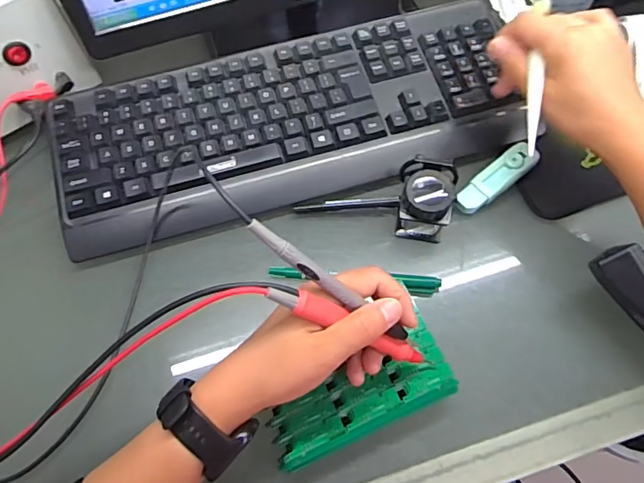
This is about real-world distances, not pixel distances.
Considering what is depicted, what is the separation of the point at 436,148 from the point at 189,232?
23.2cm

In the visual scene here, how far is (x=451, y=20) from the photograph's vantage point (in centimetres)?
47.6

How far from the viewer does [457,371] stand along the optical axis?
382 mm

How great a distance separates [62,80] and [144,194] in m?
0.155

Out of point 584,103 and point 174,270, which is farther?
point 174,270

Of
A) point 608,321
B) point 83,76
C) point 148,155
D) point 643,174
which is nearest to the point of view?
point 643,174

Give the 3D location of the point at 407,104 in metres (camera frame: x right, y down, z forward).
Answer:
(0.078, -0.125, 0.445)

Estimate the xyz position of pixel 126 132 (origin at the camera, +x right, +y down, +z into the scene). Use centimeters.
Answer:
(-17.3, -9.6, 43.2)

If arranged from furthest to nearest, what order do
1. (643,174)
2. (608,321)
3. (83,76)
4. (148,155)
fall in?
1. (83,76)
2. (148,155)
3. (608,321)
4. (643,174)

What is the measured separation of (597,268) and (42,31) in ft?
1.613

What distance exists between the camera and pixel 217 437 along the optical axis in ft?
0.948

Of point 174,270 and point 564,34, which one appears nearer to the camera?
point 564,34

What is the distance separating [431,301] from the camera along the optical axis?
15.81 inches

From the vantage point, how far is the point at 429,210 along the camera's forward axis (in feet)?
1.249

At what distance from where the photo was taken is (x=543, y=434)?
0.356m

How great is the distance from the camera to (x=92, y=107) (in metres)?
0.442

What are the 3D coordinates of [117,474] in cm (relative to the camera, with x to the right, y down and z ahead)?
(-11.8, 13.5, 28.2)

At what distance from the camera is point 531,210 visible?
435 millimetres

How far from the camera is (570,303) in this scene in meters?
0.395

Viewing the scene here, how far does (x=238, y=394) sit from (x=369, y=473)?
0.407ft

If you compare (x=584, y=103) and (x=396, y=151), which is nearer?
(x=584, y=103)

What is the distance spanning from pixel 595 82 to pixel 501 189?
4.48 inches

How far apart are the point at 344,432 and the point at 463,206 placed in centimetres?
21.4
